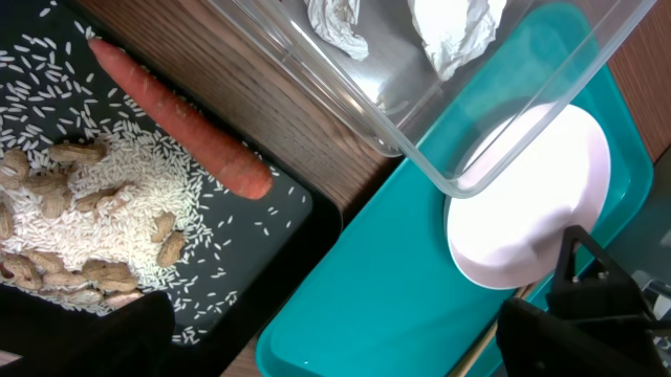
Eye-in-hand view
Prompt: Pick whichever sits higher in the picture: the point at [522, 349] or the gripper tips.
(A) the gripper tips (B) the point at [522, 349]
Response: (A) the gripper tips

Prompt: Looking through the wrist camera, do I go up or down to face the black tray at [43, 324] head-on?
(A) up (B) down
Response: (B) down

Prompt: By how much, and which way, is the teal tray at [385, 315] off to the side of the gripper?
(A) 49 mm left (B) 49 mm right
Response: (B) 49 mm right

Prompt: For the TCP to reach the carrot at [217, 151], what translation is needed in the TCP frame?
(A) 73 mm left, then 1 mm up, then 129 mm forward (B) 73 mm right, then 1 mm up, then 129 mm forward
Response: (A) 73 mm left, then 1 mm up, then 129 mm forward

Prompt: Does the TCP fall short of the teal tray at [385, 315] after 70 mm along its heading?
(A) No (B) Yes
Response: (B) Yes

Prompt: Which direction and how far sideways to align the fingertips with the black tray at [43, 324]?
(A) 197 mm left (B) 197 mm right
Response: (A) 197 mm left

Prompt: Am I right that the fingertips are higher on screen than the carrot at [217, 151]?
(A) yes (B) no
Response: (B) no

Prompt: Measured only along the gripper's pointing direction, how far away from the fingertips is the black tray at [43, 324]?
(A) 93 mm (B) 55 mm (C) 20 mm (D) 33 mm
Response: (A) 93 mm

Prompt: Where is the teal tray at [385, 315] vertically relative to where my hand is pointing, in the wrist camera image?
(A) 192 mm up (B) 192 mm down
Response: (B) 192 mm down

